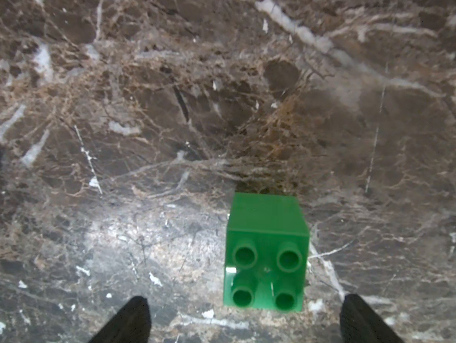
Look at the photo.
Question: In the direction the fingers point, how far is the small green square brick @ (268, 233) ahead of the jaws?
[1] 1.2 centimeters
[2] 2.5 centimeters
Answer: 1

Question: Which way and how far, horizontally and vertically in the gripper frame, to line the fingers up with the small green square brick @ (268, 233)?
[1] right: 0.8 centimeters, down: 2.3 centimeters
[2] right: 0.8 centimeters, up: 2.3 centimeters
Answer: 2

